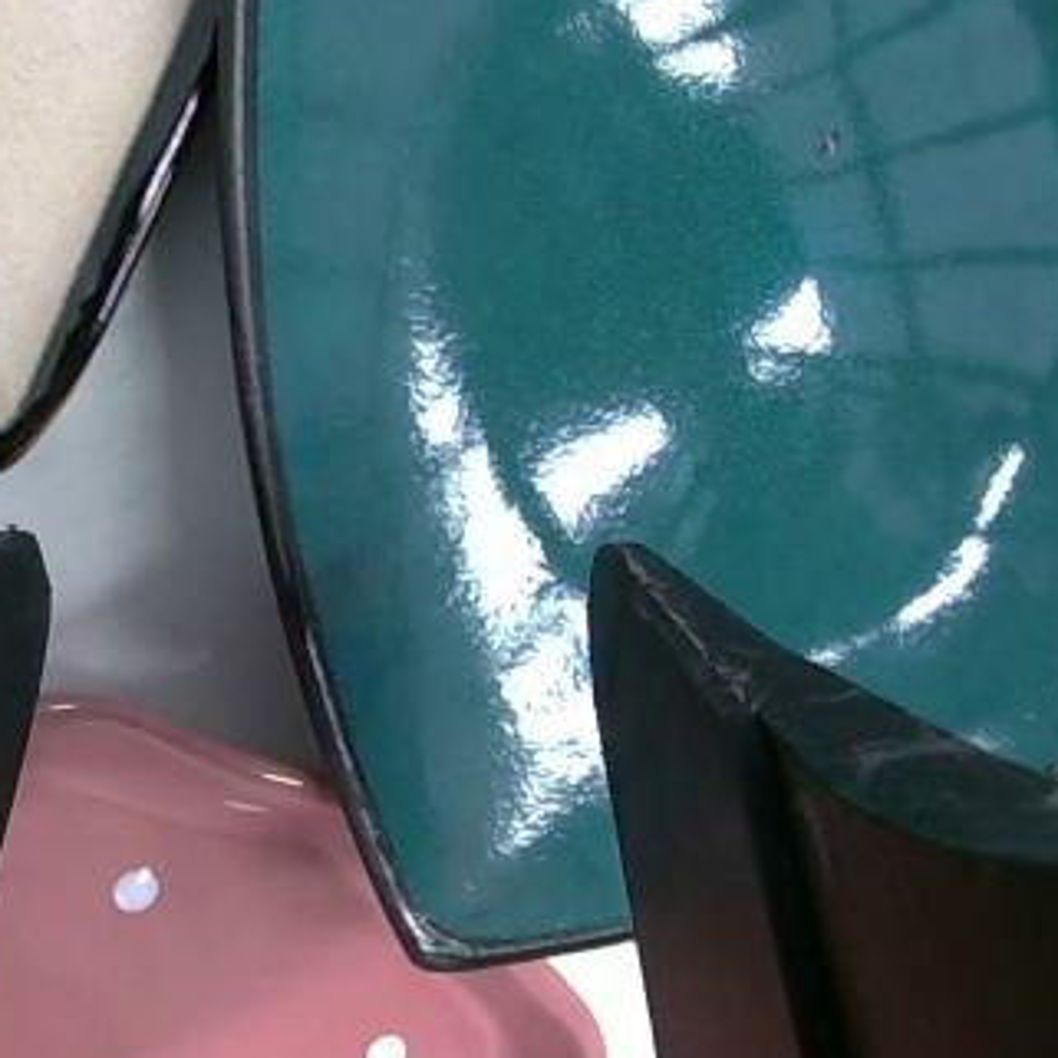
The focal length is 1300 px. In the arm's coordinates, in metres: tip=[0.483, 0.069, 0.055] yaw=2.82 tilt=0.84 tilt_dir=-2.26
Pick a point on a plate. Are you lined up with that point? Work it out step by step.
Plate: pixel (730, 84)
Going straight down, the gripper lands at: (280, 550)
Gap right in the picture ≈ 0.071 m
Gap up in the picture ≈ 0.061 m
Picture right, in the arm's axes = (cos(yaw), sin(yaw)) = (cos(2.82), sin(2.82)) = (-0.949, 0.316)
Picture up, in the arm's axes = (-sin(yaw), cos(yaw)) = (-0.316, -0.949)
Move = gap right × picture right + gap up × picture up = 0.071 × (-0.949, 0.316) + 0.061 × (-0.316, -0.949) = (-0.087, -0.035) m
Target = tip + move = (0.483, 0.069) + (-0.087, -0.035) = (0.396, 0.034) m
Distance to move = √((-0.087)² + (-0.035)²) = 0.094 m
Lined up (within 0.02 m)? 0.094 ≥ 0.02, so no
